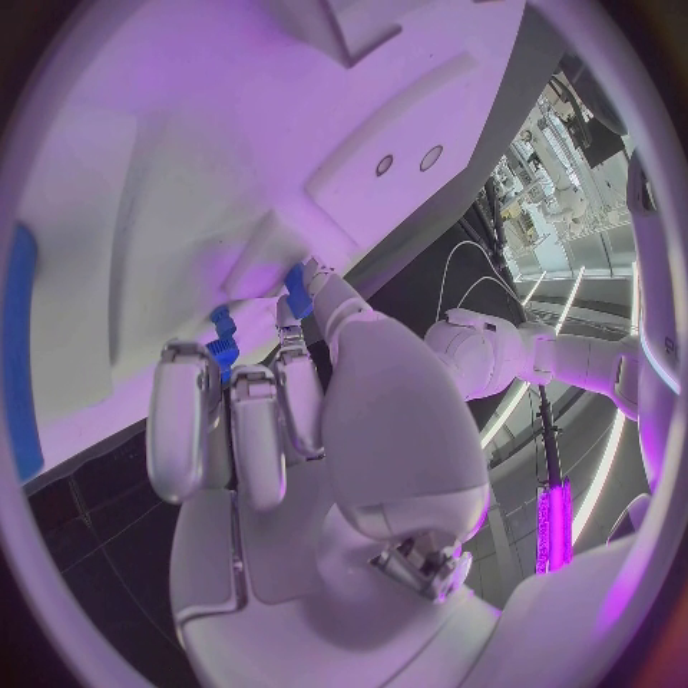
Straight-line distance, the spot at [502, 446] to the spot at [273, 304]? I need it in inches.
About 144.2 inches apart.
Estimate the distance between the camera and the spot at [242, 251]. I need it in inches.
3.6 inches.
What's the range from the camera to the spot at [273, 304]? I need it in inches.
Depth: 7.0 inches.
